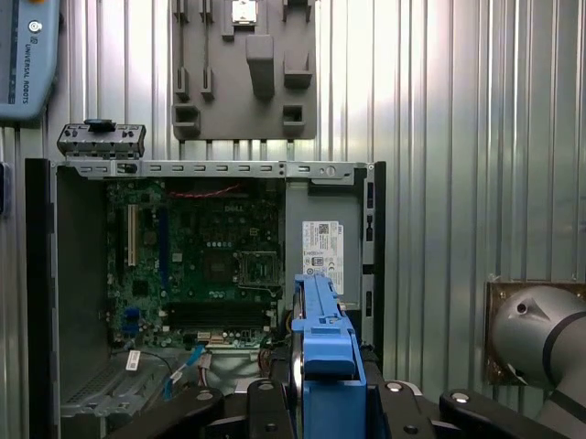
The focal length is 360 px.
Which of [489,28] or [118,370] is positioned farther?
[489,28]

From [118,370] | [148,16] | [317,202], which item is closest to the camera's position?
[317,202]

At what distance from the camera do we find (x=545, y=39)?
545 mm

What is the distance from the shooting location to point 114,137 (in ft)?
1.30

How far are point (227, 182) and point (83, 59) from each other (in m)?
0.34

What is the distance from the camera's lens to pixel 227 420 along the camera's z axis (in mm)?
104

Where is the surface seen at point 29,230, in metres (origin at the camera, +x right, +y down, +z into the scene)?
(-0.261, 0.007, 0.355)

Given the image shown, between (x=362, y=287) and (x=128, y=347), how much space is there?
353mm

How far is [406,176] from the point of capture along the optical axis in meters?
0.54

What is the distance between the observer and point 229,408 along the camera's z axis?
0.11 metres

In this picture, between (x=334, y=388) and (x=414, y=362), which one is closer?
(x=334, y=388)

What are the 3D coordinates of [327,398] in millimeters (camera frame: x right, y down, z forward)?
(11, 58, 120)

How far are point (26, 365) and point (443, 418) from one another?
626 millimetres

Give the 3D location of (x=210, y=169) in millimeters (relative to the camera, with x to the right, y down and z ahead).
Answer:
(-82, -54, 359)

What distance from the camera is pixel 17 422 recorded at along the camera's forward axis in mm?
529

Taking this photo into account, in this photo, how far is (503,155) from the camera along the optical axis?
54.5 centimetres

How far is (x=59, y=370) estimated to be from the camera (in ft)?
1.20

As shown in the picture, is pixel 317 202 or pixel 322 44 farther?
pixel 322 44

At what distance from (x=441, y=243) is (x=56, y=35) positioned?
2.039ft

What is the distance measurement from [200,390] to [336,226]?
28.3cm

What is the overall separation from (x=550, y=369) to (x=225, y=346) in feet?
1.39

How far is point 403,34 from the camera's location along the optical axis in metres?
0.54

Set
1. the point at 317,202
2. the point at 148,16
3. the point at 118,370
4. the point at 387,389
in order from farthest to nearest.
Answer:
the point at 148,16
the point at 118,370
the point at 317,202
the point at 387,389
